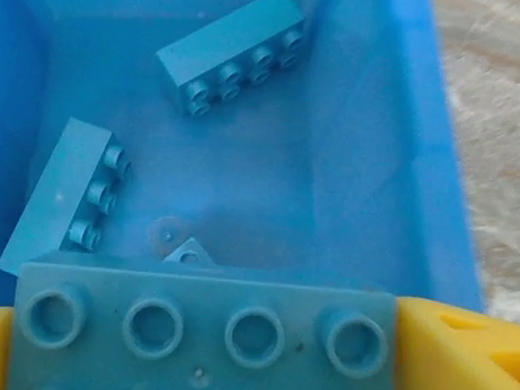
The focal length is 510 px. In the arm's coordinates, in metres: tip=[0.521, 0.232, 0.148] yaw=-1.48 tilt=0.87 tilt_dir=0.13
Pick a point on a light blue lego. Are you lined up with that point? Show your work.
Light blue lego: pixel (134, 352)
Spot straight below the gripper: (201, 327)
Offset right in the image ≈ -0.009 m
Offset up in the image ≈ -0.004 m
Image right, in the arm's axes = (cos(yaw), sin(yaw)) = (cos(-1.48), sin(-1.48)) = (0.091, -0.996)
Image up, in the arm's axes = (-sin(yaw), cos(yaw)) = (0.996, 0.091)
Move = offset right × image right + offset up × image up = -0.009 × (0.091, -0.996) + (-0.004) × (0.996, 0.091) = (-0.005, 0.009) m
Goal = tip + move = (0.521, 0.232) + (-0.005, 0.009) = (0.516, 0.241) m
Distance to move = √((-0.005)² + 0.009²) = 0.010 m
Lined up (within 0.02 m)? 0.010 < 0.02, so yes
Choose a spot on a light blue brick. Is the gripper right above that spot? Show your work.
Light blue brick: pixel (72, 197)
Spot straight below the gripper: (201, 327)
Offset right in the image ≈ -0.052 m
Offset up in the image ≈ 0.053 m
Image right, in the arm's axes = (cos(yaw), sin(yaw)) = (cos(-1.48), sin(-1.48)) = (0.091, -0.996)
Image up, in the arm's axes = (-sin(yaw), cos(yaw)) = (0.996, 0.091)
Move = offset right × image right + offset up × image up = -0.052 × (0.091, -0.996) + 0.053 × (0.996, 0.091) = (0.048, 0.057) m
Goal = tip + move = (0.521, 0.232) + (0.048, 0.057) = (0.569, 0.289) m
Distance to move = √(0.048² + 0.057²) = 0.075 m
Lined up (within 0.02 m)? 0.075 ≥ 0.02, so no
